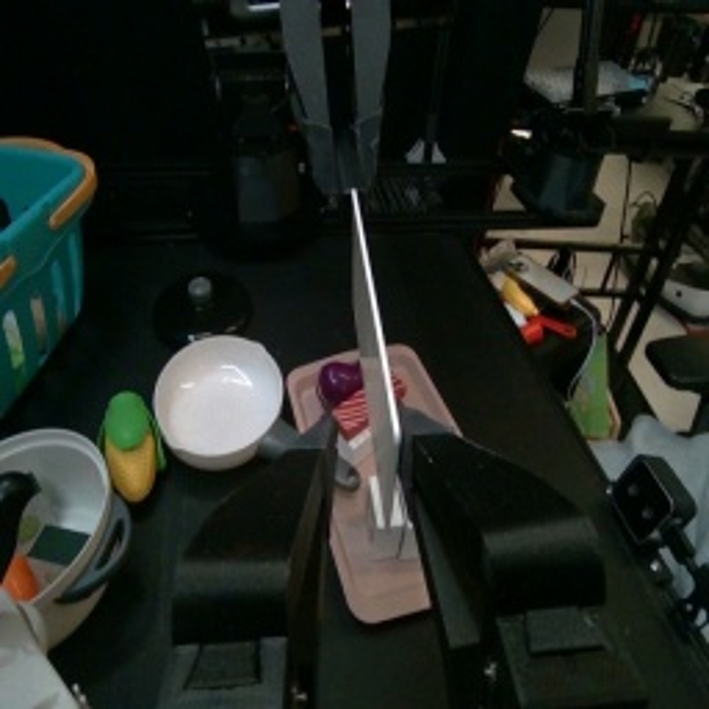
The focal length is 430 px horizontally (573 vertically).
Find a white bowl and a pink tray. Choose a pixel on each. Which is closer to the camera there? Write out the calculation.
White bowl: at (214, 400), depth: about 42.1 cm
Pink tray: at (375, 591), depth: about 32.5 cm
Compare the depths: 32.5 < 42.1
Closer to the camera: pink tray
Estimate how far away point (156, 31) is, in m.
0.672
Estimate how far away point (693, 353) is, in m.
0.652
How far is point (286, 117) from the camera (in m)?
0.577
